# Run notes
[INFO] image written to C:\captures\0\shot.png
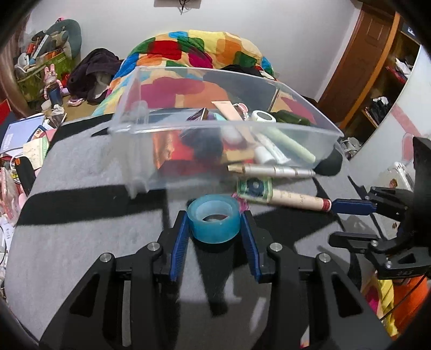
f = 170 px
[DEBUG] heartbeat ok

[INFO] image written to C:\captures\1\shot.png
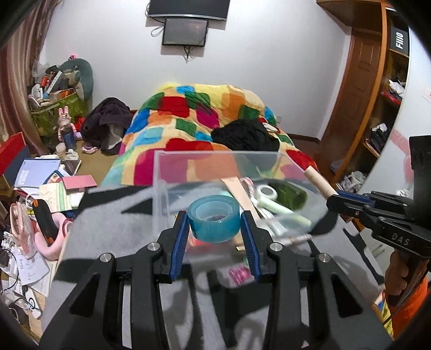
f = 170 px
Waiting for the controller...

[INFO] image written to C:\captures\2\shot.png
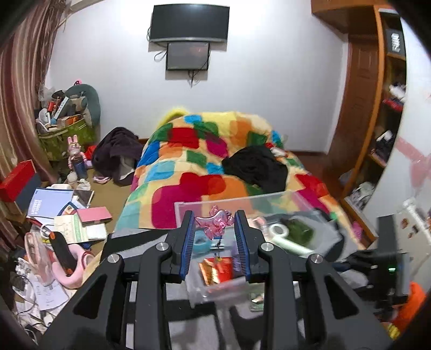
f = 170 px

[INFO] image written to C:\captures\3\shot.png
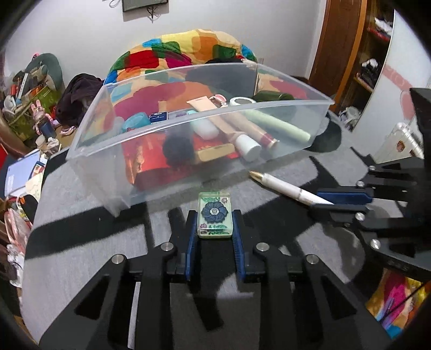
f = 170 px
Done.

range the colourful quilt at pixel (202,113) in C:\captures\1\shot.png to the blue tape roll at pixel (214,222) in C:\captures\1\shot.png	76.5 centimeters
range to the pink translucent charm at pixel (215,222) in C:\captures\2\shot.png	12.4 centimeters
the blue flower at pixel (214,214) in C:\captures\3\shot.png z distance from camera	12.2 centimeters
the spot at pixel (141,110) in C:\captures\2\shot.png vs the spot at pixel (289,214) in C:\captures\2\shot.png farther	The spot at pixel (141,110) in C:\captures\2\shot.png
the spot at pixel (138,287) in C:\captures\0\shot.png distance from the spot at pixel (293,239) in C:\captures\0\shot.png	14.2 centimeters
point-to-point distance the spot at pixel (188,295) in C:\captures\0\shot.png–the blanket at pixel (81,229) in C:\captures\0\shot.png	10.6 centimeters
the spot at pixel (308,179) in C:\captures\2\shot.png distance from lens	71.1 centimeters
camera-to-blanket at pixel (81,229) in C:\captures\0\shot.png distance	10.3 centimeters
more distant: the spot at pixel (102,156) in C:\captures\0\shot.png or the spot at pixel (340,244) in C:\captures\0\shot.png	The spot at pixel (102,156) in C:\captures\0\shot.png
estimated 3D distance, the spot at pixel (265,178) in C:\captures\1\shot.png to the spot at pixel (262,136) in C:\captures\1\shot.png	46.6 centimeters
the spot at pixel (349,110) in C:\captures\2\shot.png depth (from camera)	155.1 centimeters
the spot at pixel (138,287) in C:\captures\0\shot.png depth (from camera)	4.9 centimeters
